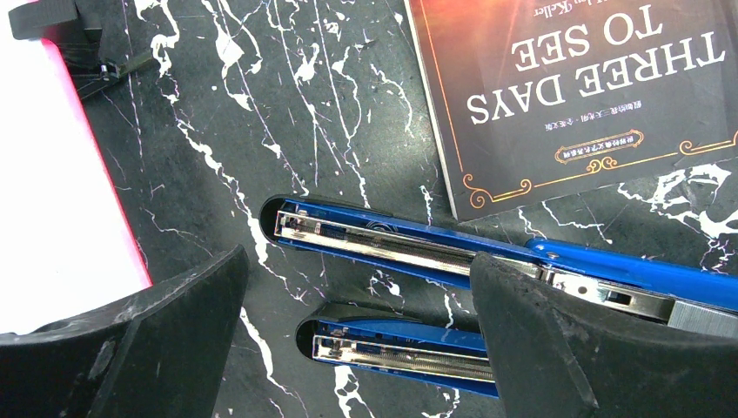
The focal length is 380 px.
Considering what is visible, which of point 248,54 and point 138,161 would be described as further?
point 138,161

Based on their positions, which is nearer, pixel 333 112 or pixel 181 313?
pixel 181 313

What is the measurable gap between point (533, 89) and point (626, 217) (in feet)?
0.26

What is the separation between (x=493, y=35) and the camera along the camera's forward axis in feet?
0.57

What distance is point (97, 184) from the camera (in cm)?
18.8

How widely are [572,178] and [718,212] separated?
0.239 feet

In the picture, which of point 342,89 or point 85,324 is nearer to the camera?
point 85,324

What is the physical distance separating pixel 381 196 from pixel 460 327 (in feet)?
0.28

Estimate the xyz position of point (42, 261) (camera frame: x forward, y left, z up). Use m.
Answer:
(0.177, 0.152, -0.023)

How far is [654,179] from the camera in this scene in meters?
0.18

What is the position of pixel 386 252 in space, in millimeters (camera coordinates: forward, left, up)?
(186, -12, -20)

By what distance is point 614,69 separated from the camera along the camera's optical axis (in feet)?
0.56

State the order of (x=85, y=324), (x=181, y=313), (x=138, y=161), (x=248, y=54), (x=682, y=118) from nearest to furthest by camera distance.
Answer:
(x=85, y=324) < (x=181, y=313) < (x=682, y=118) < (x=248, y=54) < (x=138, y=161)

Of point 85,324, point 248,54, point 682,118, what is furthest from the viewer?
point 248,54

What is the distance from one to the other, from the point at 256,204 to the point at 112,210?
0.07 metres

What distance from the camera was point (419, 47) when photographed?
0.17 meters

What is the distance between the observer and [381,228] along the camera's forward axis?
18.8cm

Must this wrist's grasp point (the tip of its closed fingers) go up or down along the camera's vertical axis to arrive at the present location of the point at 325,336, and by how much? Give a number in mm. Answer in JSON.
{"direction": "down", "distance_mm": 46}

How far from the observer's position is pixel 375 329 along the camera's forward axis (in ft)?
0.64

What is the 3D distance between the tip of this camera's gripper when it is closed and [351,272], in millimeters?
69

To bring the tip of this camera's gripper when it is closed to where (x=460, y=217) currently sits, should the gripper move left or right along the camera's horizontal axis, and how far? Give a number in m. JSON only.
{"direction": "right", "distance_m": 0.049}

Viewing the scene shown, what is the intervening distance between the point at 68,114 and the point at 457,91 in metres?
0.19

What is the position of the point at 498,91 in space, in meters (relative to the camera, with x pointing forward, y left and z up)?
(0.176, -0.064, 0.057)

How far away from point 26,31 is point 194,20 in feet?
0.25

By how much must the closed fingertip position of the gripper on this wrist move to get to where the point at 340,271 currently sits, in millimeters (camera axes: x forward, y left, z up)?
(68, 10, -16)

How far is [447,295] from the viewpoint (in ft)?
0.68

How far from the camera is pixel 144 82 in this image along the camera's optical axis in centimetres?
22.5
